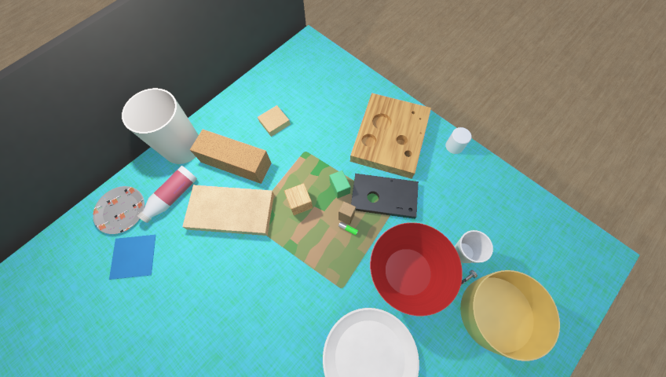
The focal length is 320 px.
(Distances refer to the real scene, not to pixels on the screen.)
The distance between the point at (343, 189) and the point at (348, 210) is 69 millimeters.
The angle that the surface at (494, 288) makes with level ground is 0°.
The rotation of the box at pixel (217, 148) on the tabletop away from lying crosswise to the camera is 21°.
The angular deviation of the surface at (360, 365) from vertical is 90°.
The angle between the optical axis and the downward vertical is 22°.
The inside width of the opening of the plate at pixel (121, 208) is 126 millimeters.
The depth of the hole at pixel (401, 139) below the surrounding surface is 25 millimeters.
